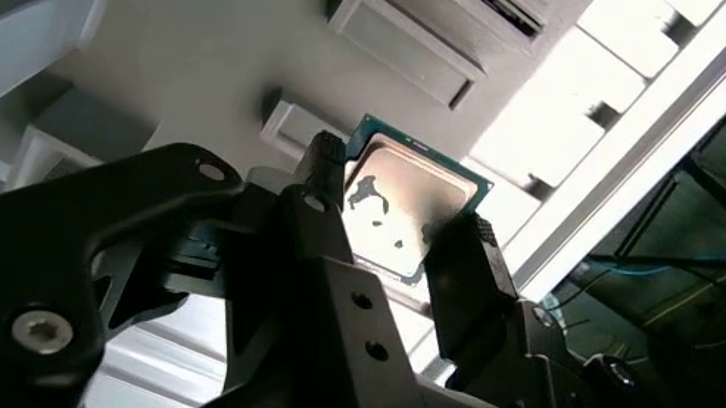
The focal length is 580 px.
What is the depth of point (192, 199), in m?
0.099
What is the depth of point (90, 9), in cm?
19.7
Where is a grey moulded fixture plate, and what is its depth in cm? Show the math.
Location: (380, 28)
Endpoints: (340, 1), (469, 89)
Size in pixels = √((469 − 340)² + (89 − 1)²) = 156 px
Actual size ≈ 5.5 cm
Depth = focal length × actual size / size in pixels = 580 × 5.5 / 156 = 20.4 cm
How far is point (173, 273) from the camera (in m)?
0.105
